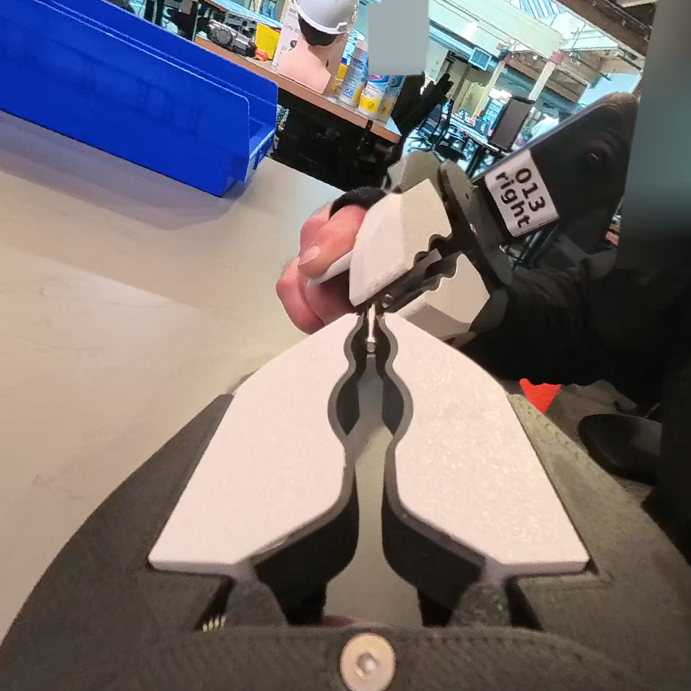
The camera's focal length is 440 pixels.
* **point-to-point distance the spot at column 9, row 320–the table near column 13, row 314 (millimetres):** 7
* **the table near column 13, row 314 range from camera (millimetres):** 243
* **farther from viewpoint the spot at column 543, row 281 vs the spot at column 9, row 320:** spot at column 543, row 281
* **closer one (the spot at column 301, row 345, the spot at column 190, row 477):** spot at column 190, row 477
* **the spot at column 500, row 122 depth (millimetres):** 2842
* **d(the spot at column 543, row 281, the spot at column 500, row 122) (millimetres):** 2921
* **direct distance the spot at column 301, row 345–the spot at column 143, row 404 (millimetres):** 148
